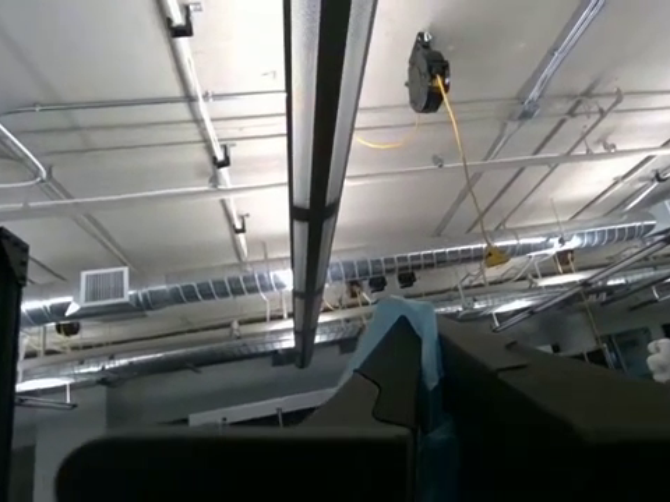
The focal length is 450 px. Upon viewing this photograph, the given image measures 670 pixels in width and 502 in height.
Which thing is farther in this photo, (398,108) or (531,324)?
(531,324)

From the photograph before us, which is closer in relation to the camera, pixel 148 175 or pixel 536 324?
pixel 148 175

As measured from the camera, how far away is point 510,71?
8.543 feet

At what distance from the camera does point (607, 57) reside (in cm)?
256.1

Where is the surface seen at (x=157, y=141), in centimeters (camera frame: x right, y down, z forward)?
(-104.6, -64.9, 277.1)

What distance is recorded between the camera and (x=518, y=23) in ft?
7.55

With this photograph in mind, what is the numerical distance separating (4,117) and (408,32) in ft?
7.05

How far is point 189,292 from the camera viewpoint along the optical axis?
12.924 ft

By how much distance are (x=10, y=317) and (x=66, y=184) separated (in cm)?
276.3

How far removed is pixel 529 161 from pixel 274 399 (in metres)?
3.59

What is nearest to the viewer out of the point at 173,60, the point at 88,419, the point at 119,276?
the point at 173,60

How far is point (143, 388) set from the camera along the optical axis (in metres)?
5.12

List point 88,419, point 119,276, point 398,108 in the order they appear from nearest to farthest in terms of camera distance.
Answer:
point 398,108 < point 119,276 < point 88,419

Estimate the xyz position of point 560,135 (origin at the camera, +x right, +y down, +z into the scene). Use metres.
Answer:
(1.670, -0.852, 3.207)

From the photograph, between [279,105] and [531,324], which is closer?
[279,105]

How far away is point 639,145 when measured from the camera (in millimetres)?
3416

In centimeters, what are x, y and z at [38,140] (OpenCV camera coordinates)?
(-165.5, -62.2, 266.8)

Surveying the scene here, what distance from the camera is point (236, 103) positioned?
2.58 metres

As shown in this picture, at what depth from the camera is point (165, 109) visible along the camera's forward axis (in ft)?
8.40

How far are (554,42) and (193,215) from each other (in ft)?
8.77

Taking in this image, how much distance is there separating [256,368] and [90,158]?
3042 millimetres

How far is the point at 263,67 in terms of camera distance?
2.38 metres

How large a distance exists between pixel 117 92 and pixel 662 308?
18.494 ft
